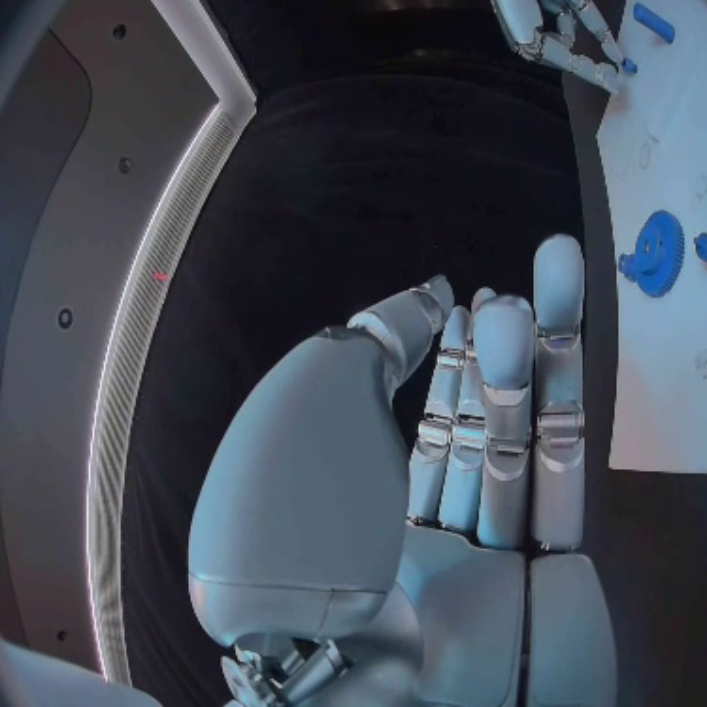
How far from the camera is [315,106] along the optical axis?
3.513 feet

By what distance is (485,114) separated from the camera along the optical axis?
68.8cm

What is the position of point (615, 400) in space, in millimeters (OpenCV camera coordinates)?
(275, 35, 177)

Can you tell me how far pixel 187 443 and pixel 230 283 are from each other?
22.20 inches

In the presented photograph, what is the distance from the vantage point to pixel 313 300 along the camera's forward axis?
81.3 cm

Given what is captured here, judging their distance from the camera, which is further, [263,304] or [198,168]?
[198,168]

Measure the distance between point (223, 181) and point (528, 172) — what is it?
147.7cm

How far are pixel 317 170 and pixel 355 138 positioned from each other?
7.13 inches

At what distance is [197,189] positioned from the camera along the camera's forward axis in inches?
49.73

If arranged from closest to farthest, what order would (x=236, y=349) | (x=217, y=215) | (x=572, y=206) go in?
(x=572, y=206)
(x=236, y=349)
(x=217, y=215)

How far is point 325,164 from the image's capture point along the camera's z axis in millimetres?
936

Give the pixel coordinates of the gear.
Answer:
(657, 253)

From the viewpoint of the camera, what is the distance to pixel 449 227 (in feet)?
2.221

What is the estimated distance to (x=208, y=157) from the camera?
4.149 ft

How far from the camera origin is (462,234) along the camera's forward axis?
0.656m

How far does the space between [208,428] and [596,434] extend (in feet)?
3.650

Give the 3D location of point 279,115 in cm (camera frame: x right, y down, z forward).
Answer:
(-43.6, -105.2, 119.3)

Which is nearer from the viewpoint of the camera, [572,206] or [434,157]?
[572,206]
